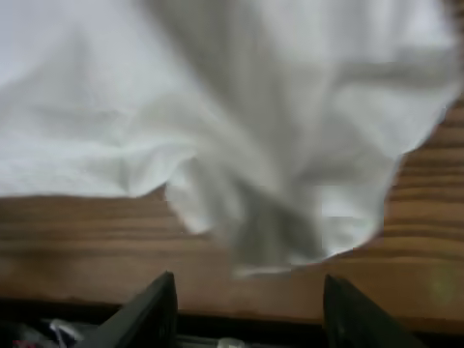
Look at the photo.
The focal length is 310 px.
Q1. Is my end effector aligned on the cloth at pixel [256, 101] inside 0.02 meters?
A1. No.

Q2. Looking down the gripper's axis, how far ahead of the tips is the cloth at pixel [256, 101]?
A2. 6 centimeters.

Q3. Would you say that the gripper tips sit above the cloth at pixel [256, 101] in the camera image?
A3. No.

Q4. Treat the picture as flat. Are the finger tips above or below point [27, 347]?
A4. Above.

